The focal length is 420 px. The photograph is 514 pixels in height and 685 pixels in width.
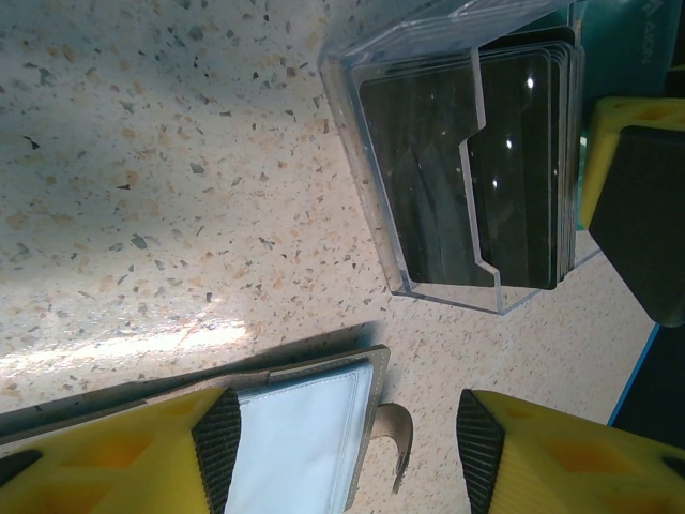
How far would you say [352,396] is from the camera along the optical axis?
18.2cm

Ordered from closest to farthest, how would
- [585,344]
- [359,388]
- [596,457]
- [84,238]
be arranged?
[596,457], [84,238], [359,388], [585,344]

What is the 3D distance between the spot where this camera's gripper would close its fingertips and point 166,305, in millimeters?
70

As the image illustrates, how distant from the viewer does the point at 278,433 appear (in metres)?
0.17

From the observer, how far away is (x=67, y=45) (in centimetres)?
9.3

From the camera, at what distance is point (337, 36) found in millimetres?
130

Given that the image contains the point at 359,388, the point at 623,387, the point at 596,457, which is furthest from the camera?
the point at 623,387

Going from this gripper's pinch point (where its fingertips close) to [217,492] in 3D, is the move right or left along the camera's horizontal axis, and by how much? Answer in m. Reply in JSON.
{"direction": "left", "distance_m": 0.026}

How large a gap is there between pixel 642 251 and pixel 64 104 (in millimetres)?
153

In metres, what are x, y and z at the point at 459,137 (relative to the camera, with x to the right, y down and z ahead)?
(0.036, -0.037, 0.128)

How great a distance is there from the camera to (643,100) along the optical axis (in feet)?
0.39

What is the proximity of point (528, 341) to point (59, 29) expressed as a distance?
1.007 feet

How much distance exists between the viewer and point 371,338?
0.637 ft

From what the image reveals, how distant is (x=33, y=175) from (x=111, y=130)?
0.068 ft

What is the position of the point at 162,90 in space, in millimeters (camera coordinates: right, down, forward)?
(-47, -43, 107)

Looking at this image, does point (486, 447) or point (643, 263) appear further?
point (643, 263)

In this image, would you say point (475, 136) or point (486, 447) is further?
point (475, 136)

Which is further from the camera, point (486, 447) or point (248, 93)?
point (248, 93)

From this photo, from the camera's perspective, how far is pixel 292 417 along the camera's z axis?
168 millimetres

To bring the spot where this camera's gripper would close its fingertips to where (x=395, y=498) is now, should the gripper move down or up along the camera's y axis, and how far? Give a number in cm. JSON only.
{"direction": "down", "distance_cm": 12.3}

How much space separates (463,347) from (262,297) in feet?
0.48

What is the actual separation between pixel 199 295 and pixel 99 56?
0.235 feet

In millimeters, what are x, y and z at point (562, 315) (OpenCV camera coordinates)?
(170, 46, 320)

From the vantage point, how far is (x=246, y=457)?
16.3cm

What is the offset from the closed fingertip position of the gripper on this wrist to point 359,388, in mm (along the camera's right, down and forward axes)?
(6, 23, 87)

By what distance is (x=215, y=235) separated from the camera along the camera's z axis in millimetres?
131

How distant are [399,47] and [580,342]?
336mm
